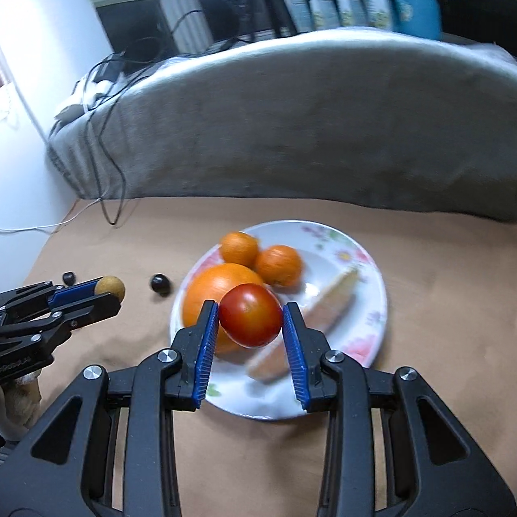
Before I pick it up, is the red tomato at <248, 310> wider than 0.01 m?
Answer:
Yes.
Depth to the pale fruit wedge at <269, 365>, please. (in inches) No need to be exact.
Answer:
Around 6 in.
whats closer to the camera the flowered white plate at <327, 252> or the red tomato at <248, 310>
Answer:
The red tomato.
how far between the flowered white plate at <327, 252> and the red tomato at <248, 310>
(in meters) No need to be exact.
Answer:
Around 0.13 m.
